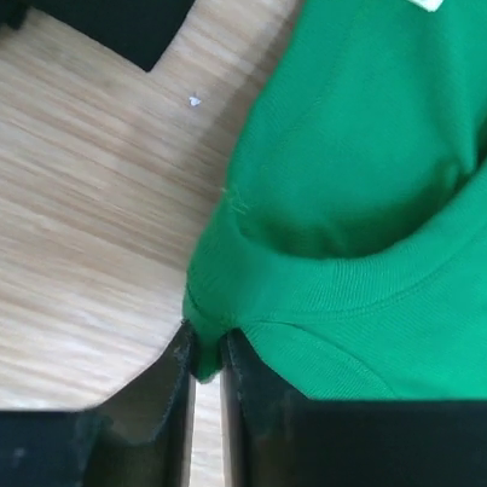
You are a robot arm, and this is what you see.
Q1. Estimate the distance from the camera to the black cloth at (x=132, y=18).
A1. 13.9 cm

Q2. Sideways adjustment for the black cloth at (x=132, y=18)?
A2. Left 2.2 cm

